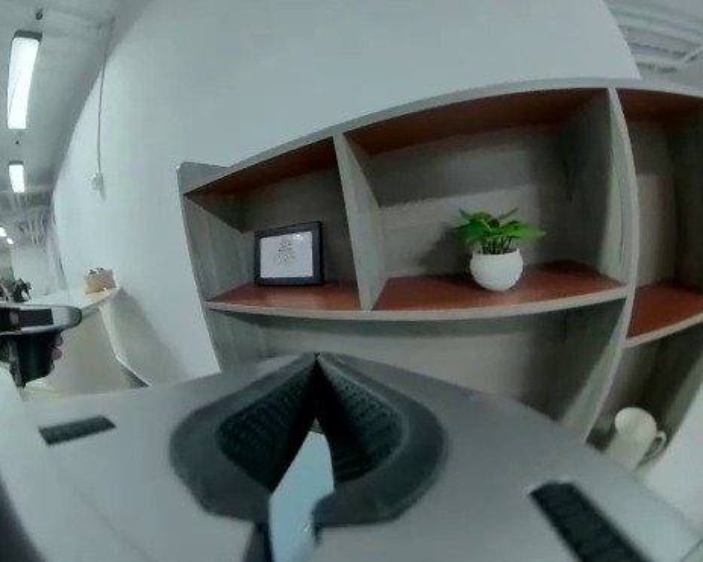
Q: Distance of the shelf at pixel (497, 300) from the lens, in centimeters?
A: 24.4cm.
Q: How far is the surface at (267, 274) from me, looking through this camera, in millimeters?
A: 434mm.
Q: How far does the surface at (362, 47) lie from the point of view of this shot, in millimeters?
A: 289mm.
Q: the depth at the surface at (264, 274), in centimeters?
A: 43.7cm.
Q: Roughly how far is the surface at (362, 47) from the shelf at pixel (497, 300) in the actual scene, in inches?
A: 18.1in.
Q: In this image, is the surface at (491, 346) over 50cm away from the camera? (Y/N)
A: N.
